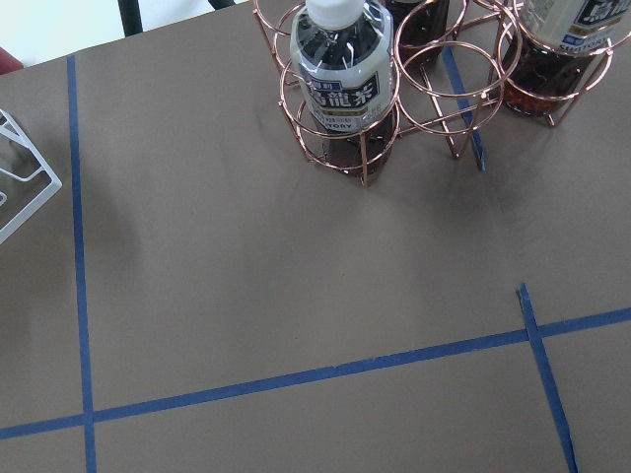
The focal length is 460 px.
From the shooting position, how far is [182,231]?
0.45 metres

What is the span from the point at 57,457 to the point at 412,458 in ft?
1.05

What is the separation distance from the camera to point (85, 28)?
658 millimetres

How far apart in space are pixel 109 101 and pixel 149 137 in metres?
0.07

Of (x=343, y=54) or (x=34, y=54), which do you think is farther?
(x=34, y=54)

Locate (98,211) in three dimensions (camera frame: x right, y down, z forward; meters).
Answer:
(-0.224, -0.029, 0.472)

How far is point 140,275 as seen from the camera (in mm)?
447

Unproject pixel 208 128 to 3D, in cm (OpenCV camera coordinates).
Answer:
(-11.1, -11.4, 47.2)

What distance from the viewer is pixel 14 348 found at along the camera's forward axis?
451 millimetres

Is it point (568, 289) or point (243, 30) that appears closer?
point (568, 289)

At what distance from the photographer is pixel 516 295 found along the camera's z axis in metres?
0.38

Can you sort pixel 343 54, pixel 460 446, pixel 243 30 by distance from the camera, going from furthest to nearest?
pixel 243 30, pixel 460 446, pixel 343 54

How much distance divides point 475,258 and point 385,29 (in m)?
0.22

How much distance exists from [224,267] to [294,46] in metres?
0.23

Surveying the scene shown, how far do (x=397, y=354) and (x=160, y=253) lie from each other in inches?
9.62

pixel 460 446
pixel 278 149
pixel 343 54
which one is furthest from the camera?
pixel 278 149

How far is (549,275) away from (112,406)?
40.3 centimetres

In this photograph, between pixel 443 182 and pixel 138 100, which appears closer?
pixel 443 182

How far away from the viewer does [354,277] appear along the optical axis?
41.1 centimetres

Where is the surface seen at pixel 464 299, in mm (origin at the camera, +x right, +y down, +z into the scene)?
(127, 51, 391)

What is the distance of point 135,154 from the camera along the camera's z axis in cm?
48.0

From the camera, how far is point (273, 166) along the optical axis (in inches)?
17.72

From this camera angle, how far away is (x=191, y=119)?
47.8cm
